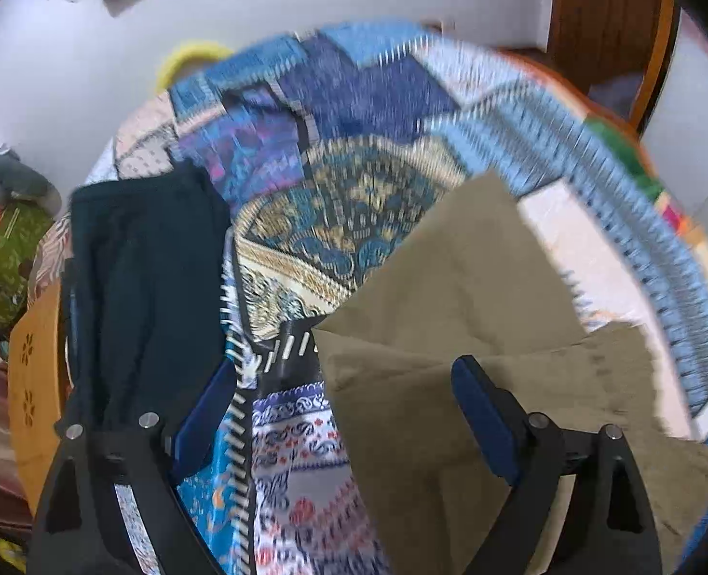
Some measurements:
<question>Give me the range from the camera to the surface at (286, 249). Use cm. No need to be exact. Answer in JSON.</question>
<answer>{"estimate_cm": 20}</answer>
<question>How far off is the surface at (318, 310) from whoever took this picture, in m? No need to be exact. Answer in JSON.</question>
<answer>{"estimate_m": 0.18}</answer>
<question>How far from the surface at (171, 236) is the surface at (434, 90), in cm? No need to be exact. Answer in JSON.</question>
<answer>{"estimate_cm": 36}</answer>
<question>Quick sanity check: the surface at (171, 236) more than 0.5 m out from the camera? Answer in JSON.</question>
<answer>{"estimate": false}</answer>
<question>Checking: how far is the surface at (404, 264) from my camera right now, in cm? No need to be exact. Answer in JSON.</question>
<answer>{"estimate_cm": 18}</answer>
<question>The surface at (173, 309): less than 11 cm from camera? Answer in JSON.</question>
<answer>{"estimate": false}</answer>
